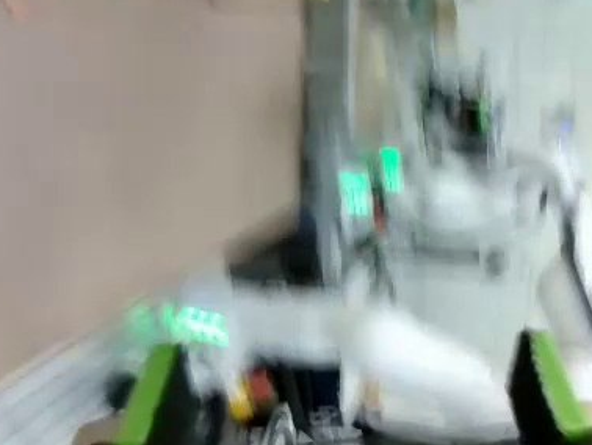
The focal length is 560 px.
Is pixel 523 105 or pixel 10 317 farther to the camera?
pixel 523 105

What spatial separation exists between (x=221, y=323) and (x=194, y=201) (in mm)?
318

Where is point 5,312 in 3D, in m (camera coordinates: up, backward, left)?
(-0.073, -0.418, 0.238)

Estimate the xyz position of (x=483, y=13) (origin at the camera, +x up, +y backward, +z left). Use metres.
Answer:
(1.212, -2.991, -1.069)

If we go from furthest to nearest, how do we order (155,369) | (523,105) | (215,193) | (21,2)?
(523,105) > (215,193) > (21,2) > (155,369)

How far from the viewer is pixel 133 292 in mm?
610

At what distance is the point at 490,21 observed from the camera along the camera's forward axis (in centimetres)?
298.9

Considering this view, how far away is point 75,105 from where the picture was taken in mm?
497

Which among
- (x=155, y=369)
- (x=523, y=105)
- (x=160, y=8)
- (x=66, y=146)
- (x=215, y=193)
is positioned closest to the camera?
(x=155, y=369)

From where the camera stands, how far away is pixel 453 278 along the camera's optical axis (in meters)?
3.019

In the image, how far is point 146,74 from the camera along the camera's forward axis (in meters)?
0.611

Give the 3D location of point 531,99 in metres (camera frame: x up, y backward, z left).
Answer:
(0.708, -2.999, -1.347)

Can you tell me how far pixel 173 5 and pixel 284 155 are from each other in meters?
0.485

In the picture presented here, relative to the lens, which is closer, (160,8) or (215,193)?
(160,8)

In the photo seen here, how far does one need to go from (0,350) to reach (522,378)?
1.359 ft

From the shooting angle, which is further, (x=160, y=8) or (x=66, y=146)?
(x=160, y=8)

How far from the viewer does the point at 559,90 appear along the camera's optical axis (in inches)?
115.95

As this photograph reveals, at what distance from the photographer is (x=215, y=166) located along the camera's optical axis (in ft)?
2.664

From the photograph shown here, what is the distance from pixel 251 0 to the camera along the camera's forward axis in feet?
2.900

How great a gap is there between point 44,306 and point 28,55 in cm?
21.5

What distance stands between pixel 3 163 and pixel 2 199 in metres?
0.028

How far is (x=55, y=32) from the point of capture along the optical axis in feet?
1.489

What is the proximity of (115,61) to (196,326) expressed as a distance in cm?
57.5
